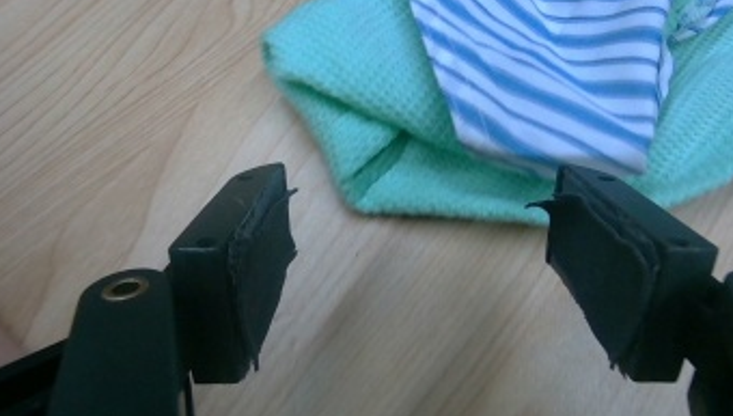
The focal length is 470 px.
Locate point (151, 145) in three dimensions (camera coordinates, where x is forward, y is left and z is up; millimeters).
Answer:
(154, 69, 20)

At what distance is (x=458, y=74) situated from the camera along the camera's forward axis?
0.350 feet

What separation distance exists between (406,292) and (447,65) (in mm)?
59

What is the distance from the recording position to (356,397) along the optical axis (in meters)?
0.117

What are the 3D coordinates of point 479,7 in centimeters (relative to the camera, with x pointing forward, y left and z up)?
(12.3, -3.0, 5.4)

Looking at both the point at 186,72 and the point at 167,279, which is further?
the point at 186,72

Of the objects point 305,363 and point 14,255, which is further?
point 14,255

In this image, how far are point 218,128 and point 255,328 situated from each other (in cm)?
9.1

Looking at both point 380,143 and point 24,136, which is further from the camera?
point 24,136

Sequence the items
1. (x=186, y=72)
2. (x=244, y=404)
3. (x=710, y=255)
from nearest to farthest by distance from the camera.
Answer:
(x=710, y=255) → (x=244, y=404) → (x=186, y=72)

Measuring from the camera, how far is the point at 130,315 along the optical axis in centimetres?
6.6

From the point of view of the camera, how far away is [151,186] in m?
0.147

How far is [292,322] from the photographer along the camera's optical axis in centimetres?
12.6

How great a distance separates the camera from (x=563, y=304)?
12.1 cm

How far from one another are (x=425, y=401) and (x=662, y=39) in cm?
11.1

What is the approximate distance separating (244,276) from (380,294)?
0.184 ft

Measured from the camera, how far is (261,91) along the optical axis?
159 millimetres

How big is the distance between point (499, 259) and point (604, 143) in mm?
42

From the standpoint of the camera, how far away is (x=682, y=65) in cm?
14.3

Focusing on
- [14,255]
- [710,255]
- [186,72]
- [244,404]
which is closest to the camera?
[710,255]

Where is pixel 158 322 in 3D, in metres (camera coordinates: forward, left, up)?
(0.064, 0.028, -0.015)

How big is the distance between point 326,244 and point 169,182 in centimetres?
5.5

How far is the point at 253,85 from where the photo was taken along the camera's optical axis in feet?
0.525
